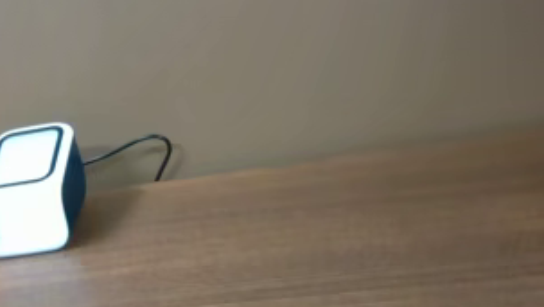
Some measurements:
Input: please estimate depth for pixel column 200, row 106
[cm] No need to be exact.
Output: 62 cm.
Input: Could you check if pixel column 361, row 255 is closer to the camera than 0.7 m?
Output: Yes.
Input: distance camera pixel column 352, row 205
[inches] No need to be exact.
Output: 21 in.
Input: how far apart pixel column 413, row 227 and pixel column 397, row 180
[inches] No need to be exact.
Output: 3 in.
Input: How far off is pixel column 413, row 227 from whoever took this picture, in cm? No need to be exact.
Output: 48 cm.
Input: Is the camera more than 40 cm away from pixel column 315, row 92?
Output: Yes.
